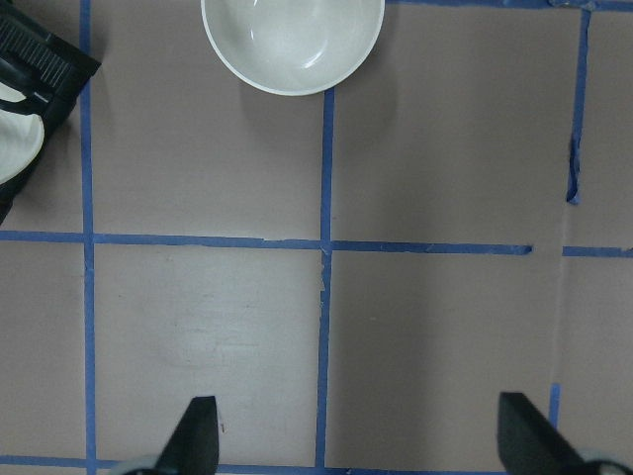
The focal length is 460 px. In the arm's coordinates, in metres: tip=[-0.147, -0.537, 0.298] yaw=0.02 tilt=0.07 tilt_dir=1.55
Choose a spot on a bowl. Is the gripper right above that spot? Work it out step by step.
Bowl: pixel (287, 47)
Where the gripper would land: (333, 284)
Error right in the picture ≈ -0.039 m
Error up in the picture ≈ 0.230 m
Picture right, in the arm's axes = (cos(yaw), sin(yaw)) = (cos(0.02), sin(0.02)) = (1.000, 0.020)
Picture up, in the arm's axes = (-sin(yaw), cos(yaw)) = (-0.020, 1.000)
Move = error right · picture right + error up · picture up = -0.039 · (1.000, 0.020) + 0.230 · (-0.020, 1.000) = (-0.044, 0.229) m
Target = tip + move = (-0.147, -0.537) + (-0.044, 0.229) = (-0.191, -0.308) m
Distance to move = √((-0.044)² + 0.229²) = 0.233 m
Lined up (within 0.02 m)? 0.233 ≥ 0.02, so no
